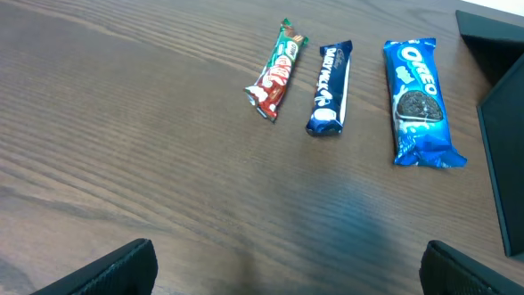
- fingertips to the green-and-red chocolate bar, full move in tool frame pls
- left by 1.9 cm / up by 0.4 cm / forward by 19.1 cm
